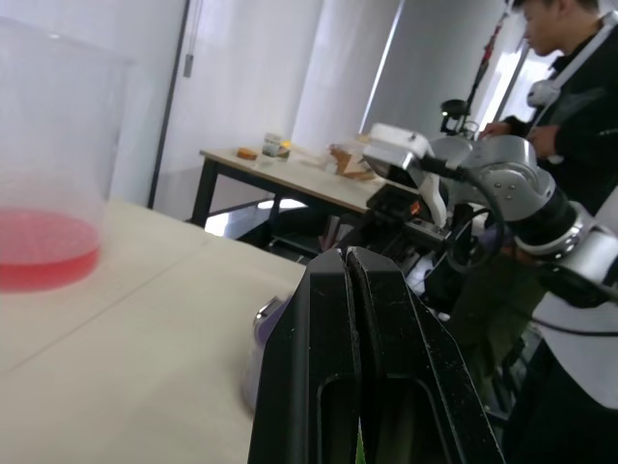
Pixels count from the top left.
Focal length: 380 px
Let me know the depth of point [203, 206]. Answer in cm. About 125.5 centimeters
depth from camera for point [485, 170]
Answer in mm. About 311 millimeters
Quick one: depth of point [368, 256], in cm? About 8.1 centimeters
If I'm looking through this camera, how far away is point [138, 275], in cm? About 49.5 centimeters
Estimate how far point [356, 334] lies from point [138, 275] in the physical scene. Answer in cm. About 49.3 centimeters
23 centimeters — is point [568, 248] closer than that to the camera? Nope
